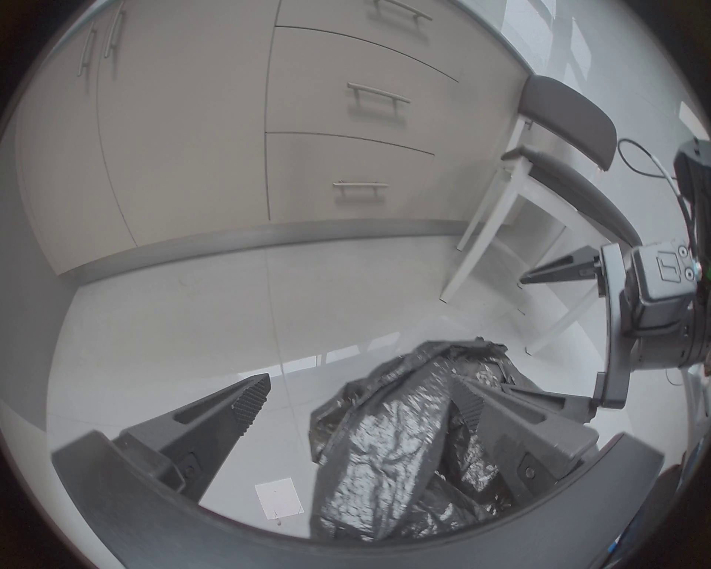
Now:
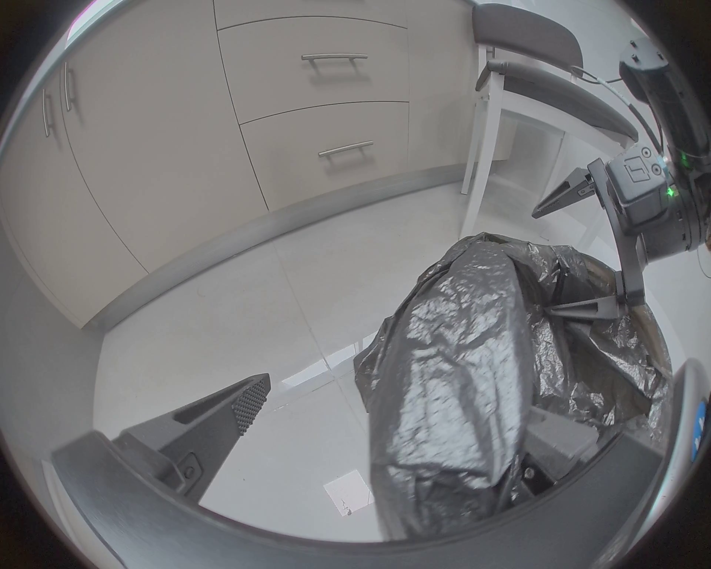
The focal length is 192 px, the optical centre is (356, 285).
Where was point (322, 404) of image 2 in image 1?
[275, 425]
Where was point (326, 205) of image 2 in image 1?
[326, 229]
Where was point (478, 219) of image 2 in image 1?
[465, 281]
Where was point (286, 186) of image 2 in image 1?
[293, 204]
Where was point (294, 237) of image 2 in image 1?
[288, 251]
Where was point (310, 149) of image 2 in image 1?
[326, 175]
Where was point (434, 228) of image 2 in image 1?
[420, 280]
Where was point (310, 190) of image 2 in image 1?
[315, 213]
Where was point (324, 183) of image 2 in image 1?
[330, 211]
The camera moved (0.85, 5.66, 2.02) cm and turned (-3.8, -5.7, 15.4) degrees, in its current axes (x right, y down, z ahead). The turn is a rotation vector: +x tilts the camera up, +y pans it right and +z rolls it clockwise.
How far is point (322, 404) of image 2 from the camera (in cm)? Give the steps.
Same point in image 1: (275, 425)
Lens distortion: too large to triangulate
Estimated depth ≈ 26.6 cm
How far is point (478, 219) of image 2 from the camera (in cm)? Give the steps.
Same point in image 1: (465, 281)
Lens distortion: too large to triangulate
Estimated depth ≈ 57.3 cm
